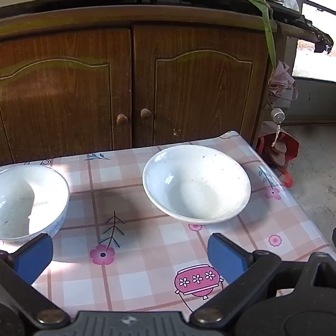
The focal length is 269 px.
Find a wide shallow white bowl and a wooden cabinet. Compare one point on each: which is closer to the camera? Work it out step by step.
Wide shallow white bowl: at (196, 183), depth ≈ 41.3 cm
Wooden cabinet: at (118, 88), depth ≈ 59.6 cm
Compare the depths: 41.3 < 59.6
Answer: wide shallow white bowl
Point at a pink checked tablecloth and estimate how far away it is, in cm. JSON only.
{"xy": [139, 264], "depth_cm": 31.7}
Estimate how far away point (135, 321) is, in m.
0.06
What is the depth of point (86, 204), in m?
0.39
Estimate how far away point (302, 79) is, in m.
1.42
